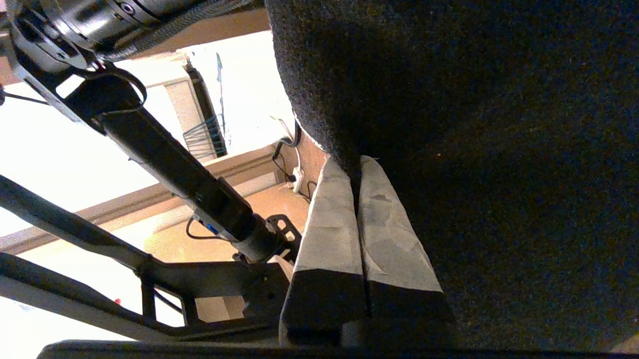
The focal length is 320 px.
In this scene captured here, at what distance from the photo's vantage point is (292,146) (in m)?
1.47

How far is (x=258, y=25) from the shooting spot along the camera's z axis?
2.194ft

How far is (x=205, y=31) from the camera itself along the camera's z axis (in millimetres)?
648

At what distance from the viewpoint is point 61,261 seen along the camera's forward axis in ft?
4.71

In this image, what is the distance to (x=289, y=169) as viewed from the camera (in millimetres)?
1581
